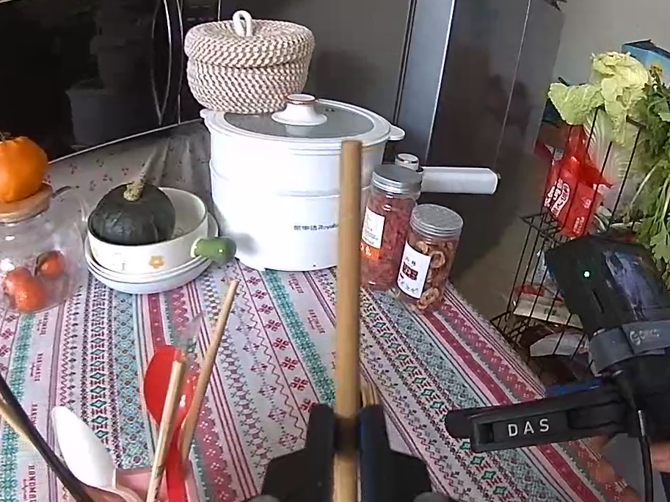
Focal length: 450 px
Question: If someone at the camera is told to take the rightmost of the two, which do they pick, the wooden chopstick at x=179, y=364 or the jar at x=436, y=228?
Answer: The jar.

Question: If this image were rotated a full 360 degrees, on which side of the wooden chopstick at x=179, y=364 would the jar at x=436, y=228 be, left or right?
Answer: Right.

